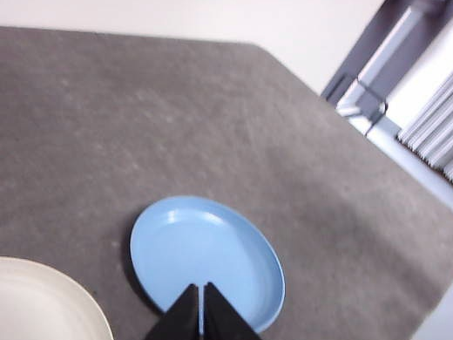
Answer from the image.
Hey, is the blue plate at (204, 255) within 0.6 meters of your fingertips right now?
Yep

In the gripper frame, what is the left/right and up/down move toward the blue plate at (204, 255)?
Right 0.002 meters, then down 0.173 meters

